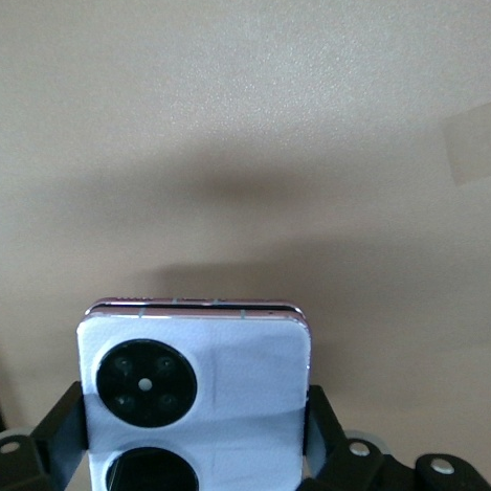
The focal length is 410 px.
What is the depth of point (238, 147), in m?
0.177
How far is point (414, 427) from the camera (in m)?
0.205
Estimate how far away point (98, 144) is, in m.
0.182
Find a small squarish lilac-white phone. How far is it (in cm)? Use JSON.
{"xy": [195, 385], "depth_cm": 12.9}
